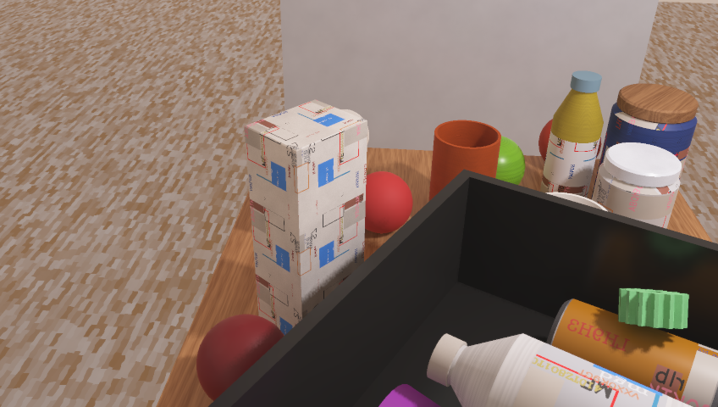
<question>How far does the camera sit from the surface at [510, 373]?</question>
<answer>37.9cm</answer>
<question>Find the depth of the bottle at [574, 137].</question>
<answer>71.5cm</answer>
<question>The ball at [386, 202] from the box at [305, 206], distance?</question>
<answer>20.3cm</answer>
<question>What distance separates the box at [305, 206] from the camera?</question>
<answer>50.4cm</answer>
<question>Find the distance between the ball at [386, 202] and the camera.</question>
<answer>69.5cm</answer>
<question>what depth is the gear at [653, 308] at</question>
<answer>48.0cm</answer>
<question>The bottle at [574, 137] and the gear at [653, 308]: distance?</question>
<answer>27.6cm</answer>
